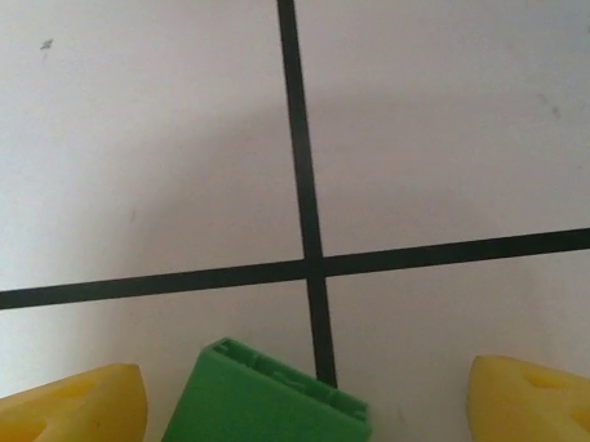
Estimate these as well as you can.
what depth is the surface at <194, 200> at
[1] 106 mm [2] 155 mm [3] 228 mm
1
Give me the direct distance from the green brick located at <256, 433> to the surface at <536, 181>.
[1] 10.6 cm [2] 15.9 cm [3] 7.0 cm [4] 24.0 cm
3
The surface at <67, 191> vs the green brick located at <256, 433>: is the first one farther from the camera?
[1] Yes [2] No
1
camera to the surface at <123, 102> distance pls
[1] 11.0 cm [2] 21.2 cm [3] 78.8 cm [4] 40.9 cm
1
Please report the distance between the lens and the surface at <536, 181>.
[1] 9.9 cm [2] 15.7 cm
1
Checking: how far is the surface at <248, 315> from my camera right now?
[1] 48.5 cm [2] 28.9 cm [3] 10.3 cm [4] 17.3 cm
3
